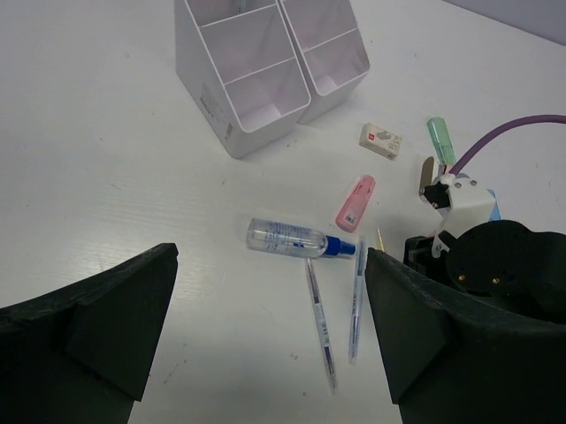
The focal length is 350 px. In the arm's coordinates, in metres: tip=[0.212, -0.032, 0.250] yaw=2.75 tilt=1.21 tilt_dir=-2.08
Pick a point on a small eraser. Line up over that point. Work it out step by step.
Small eraser: pixel (376, 139)
Going straight down, the gripper lands at: (208, 296)
Error right in the image ≈ 0.207 m
Error up in the image ≈ 0.216 m
Image right, in the arm's axes = (cos(yaw), sin(yaw)) = (cos(2.75), sin(2.75)) = (-0.924, 0.382)
Image up, in the arm's axes = (-sin(yaw), cos(yaw)) = (-0.382, -0.924)
Move = error right × image right + error up × image up = 0.207 × (-0.924, 0.382) + 0.216 × (-0.382, -0.924) = (-0.274, -0.121) m
Target = tip + move = (0.212, -0.032) + (-0.274, -0.121) = (-0.062, -0.153) m
Distance to move = √((-0.274)² + (-0.121)²) = 0.300 m
Lined up before the move (within 0.02 m)? 0.300 ≥ 0.02, so no
